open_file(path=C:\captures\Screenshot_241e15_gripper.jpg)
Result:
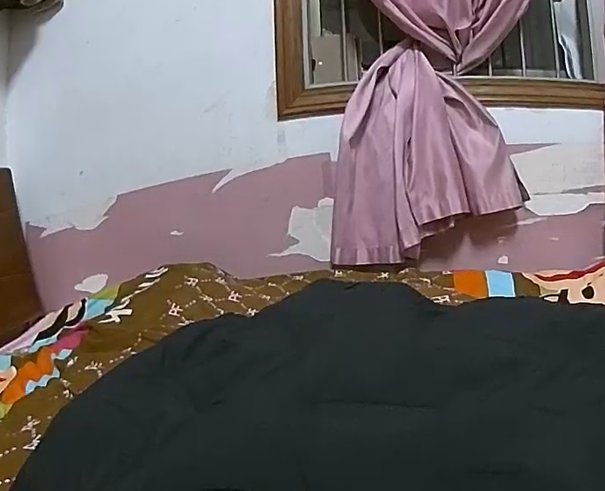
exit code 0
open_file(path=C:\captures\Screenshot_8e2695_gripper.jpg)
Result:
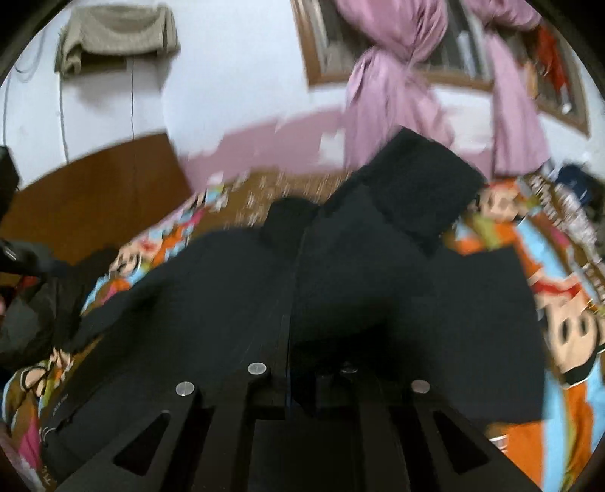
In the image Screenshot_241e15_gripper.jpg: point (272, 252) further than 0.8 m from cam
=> yes
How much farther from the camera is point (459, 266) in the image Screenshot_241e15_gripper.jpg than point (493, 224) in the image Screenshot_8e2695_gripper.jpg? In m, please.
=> 0.85
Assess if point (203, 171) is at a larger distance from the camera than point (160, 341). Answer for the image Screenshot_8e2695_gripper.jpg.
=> yes
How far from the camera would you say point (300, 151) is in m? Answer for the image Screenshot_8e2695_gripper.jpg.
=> 1.04
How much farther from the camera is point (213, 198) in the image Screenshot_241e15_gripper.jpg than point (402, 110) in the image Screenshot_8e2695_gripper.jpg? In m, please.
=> 0.77
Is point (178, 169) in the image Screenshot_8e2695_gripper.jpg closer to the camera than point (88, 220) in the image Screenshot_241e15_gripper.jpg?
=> yes
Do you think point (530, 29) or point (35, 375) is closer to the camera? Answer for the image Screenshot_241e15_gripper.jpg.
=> point (35, 375)
